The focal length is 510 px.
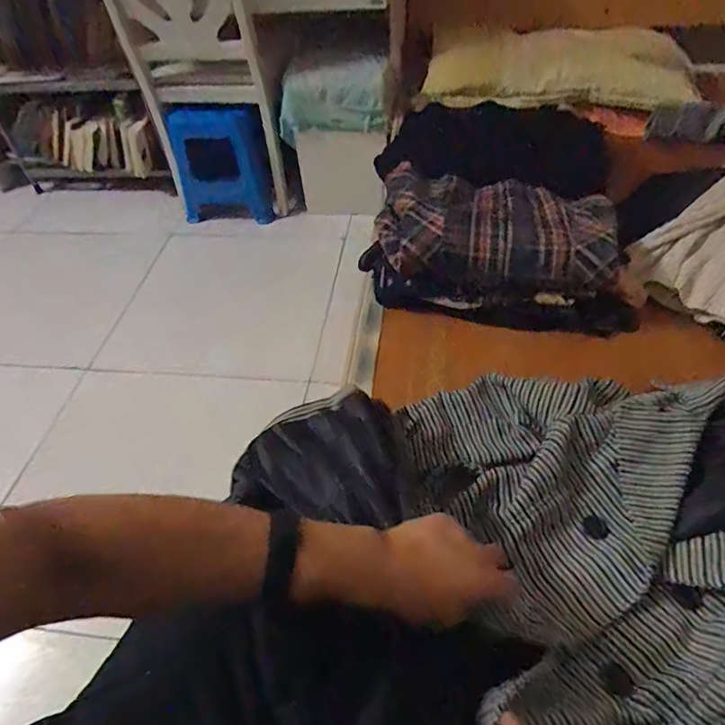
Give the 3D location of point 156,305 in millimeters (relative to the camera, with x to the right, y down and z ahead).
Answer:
(-715, -199, 1761)

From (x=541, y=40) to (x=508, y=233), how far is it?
751 mm

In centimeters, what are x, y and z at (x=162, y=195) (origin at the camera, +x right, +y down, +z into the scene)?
(-71.8, -59.9, 181.8)

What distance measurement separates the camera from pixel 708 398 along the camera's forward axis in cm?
69.1

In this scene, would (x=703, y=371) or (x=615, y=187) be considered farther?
(x=615, y=187)

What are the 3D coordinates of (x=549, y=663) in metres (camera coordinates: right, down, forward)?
(0.177, 0.286, 0.481)

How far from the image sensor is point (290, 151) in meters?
1.60

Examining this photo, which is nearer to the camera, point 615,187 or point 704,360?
point 704,360

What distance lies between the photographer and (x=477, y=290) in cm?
87.5

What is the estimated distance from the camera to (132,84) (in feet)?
5.68

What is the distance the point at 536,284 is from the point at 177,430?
38.45 inches

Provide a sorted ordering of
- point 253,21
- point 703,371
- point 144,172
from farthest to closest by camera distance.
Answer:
point 144,172 → point 253,21 → point 703,371

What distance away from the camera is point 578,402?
693 millimetres

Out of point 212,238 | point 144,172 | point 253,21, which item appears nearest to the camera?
point 253,21

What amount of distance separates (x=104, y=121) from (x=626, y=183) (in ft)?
5.54

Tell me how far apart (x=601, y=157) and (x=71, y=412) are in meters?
1.53

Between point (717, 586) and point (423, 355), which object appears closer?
point (717, 586)

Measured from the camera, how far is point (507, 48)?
1.29 m

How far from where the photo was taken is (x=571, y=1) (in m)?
1.51

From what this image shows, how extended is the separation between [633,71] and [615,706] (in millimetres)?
1349

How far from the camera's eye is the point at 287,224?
5.762ft

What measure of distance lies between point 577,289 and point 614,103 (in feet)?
2.48

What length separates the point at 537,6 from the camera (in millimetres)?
1512
